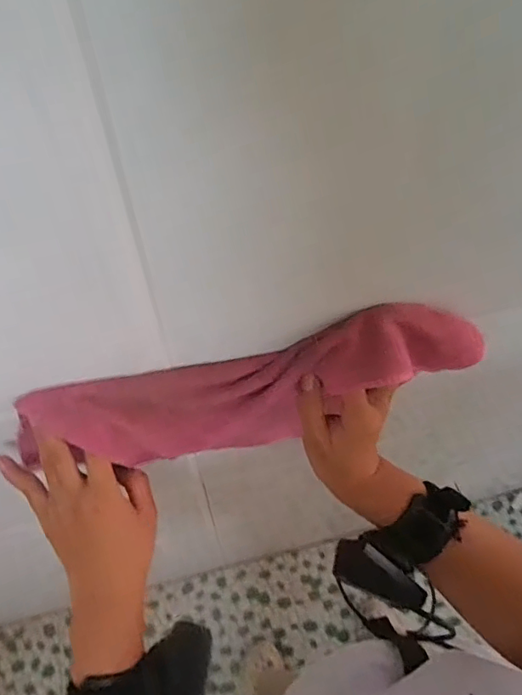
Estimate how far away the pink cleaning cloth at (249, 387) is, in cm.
36.4
